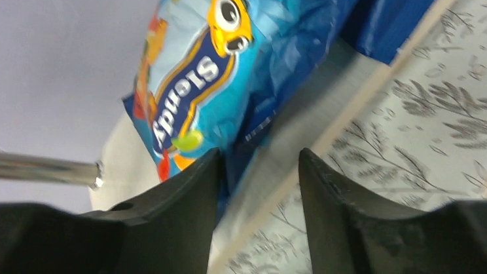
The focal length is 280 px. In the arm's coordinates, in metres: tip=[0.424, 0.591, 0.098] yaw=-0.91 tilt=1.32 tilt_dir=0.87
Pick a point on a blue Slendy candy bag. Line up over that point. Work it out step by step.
Blue Slendy candy bag: at (251, 14)
Going straight down, the gripper lands at: (259, 154)
Error right in the image ≈ 0.022 m (as if seen from straight overhead; perspective puts the point's pixel left of the landing spot)
Error up in the image ≈ 0.058 m
Image right, in the arm's axes = (cos(yaw), sin(yaw)) = (cos(-0.91), sin(-0.91)) = (0.614, -0.790)
Image up, in the arm's axes = (-sin(yaw), cos(yaw)) = (0.790, 0.614)
Move = error right × image right + error up × image up = 0.022 × (0.614, -0.790) + 0.058 × (0.790, 0.614) = (0.059, 0.018) m
Target = tip + move = (0.424, 0.591) + (0.059, 0.018) = (0.483, 0.609) m
Distance to move = √(0.059² + 0.018²) = 0.062 m
Already lined up (within 0.02 m)? 0.062 ≥ 0.02, so no
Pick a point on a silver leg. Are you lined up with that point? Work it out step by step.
Silver leg: at (2, 165)
Going straight down, the gripper lands at: (259, 154)
Error right in the image ≈ -0.238 m
Error up in the image ≈ 0.015 m (as if seen from straight overhead; perspective puts the point's pixel below the landing spot)
Image right, in the arm's axes = (cos(yaw), sin(yaw)) = (cos(-0.91), sin(-0.91)) = (0.614, -0.790)
Image up, in the arm's axes = (-sin(yaw), cos(yaw)) = (0.790, 0.614)
Move = error right × image right + error up × image up = -0.238 × (0.614, -0.790) + 0.015 × (0.790, 0.614) = (-0.134, 0.197) m
Target = tip + move = (0.424, 0.591) + (-0.134, 0.197) = (0.290, 0.788) m
Distance to move = √((-0.134)² + 0.197²) = 0.238 m
Lined up (within 0.02 m)? 0.238 ≥ 0.02, so no
